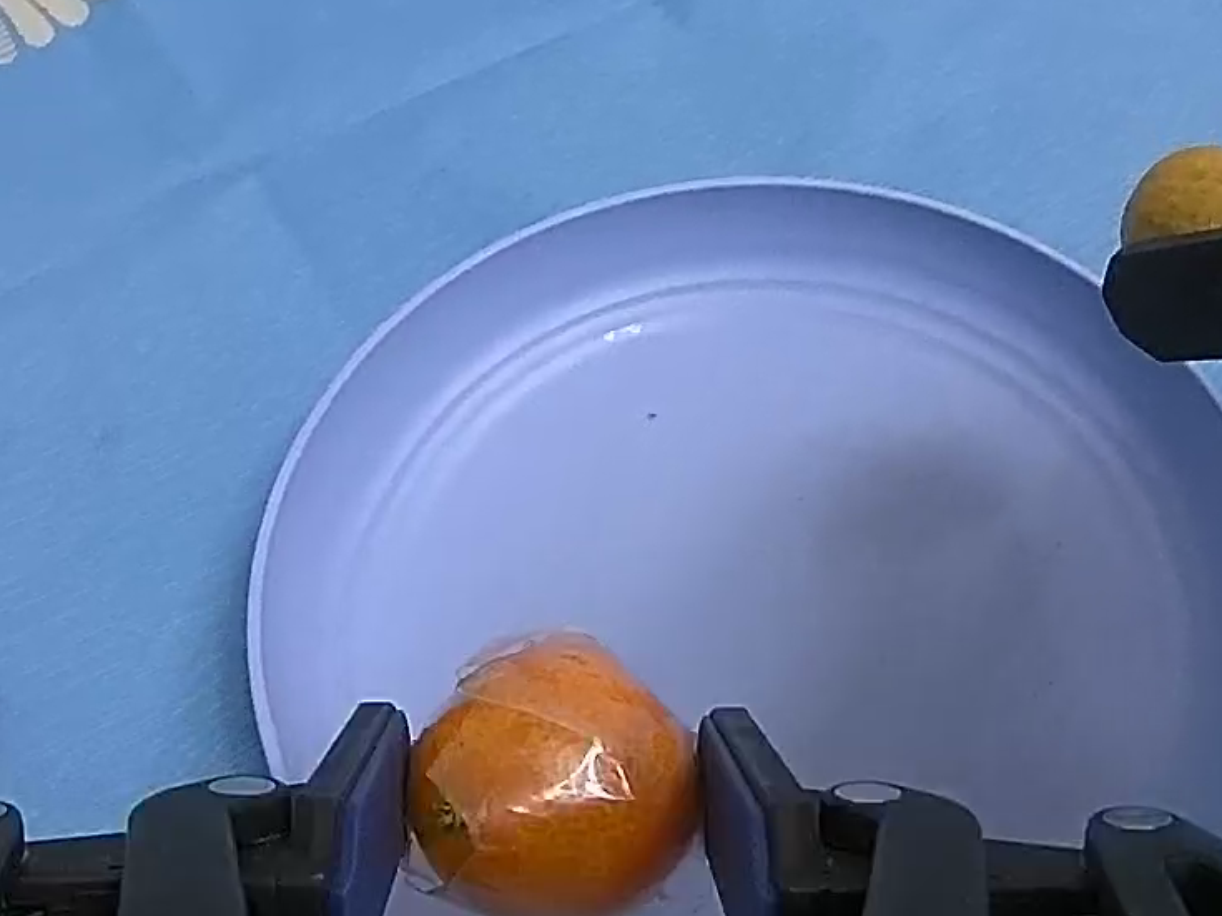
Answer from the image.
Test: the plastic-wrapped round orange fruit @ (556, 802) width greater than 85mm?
No
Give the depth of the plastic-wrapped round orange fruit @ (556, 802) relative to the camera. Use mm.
137mm
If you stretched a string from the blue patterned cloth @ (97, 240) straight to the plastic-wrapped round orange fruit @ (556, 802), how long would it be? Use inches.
9.8in
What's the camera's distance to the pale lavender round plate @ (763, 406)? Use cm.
27.4cm
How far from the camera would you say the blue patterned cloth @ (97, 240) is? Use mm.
327mm
